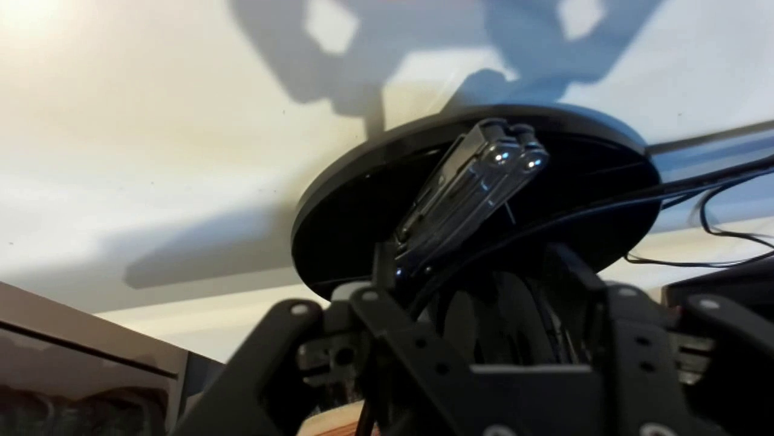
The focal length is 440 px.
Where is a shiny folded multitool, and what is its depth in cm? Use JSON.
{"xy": [463, 197], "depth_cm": 17.4}
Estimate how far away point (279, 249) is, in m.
0.262
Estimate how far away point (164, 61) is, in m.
0.156
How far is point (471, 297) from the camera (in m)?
0.227
